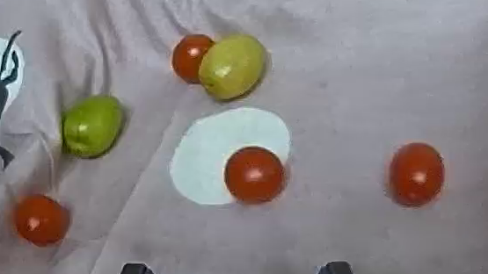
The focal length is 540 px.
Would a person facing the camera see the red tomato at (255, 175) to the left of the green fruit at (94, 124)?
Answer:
Yes.
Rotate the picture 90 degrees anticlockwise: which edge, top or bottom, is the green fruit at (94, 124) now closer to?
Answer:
Bottom.
